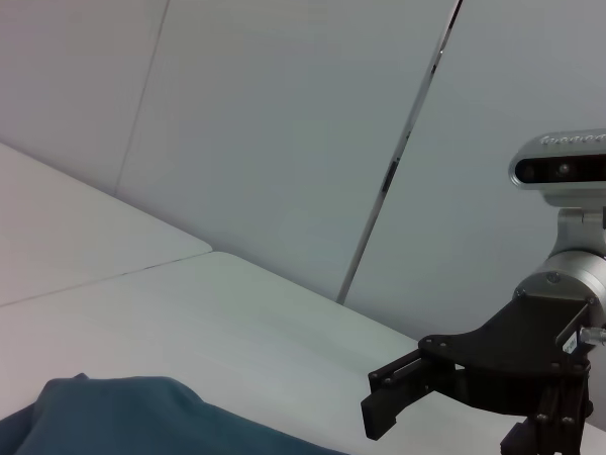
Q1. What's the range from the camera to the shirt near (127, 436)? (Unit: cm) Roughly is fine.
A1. about 39 cm

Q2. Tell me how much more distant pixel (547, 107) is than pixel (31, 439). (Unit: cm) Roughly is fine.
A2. about 38 cm

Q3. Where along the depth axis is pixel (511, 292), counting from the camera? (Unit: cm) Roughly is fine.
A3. about 78 cm

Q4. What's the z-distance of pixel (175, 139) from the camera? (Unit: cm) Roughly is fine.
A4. about 90 cm

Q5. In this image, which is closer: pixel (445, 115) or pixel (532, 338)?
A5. pixel (532, 338)

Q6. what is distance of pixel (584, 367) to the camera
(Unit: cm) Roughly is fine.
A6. about 29 cm

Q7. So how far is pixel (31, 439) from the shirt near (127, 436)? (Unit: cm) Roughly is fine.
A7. about 6 cm

